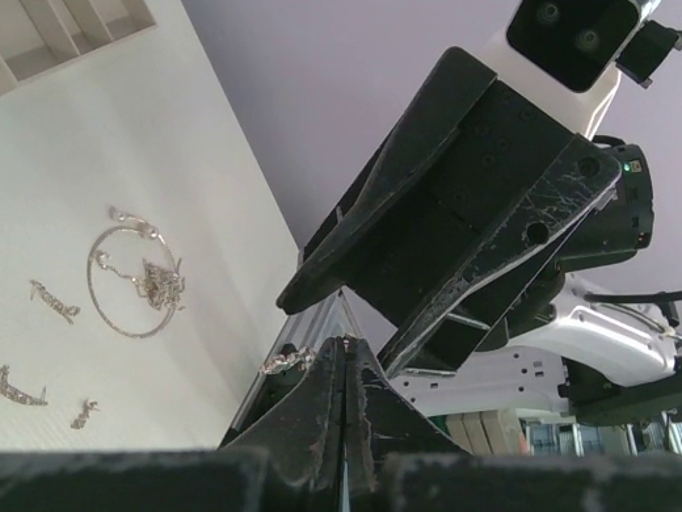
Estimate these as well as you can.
**Need the farther of the spot at pixel [255, 103] and the spot at pixel [37, 87] from the camera.**
spot at pixel [255, 103]

**Need the farther of the spot at pixel [210, 275] and the spot at pixel [358, 47] from the camera.**
spot at pixel [358, 47]

**Need the farther of the spot at pixel [42, 139] and the spot at pixel [236, 403] from the camera.**
spot at pixel [236, 403]

**For this image, determine the depth of the spot at pixel [179, 289]. Answer in inches.**
23.0

**I want to know how far the spot at pixel [37, 87] is from the spot at pixel [236, 403]. Answer in inches.**
14.5

